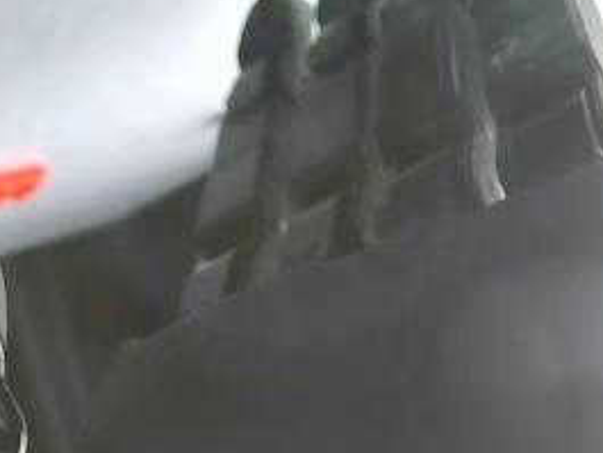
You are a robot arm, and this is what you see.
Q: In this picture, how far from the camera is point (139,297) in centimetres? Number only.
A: 90.2
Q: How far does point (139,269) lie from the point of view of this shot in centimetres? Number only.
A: 90.3
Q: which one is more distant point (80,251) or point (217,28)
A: point (80,251)
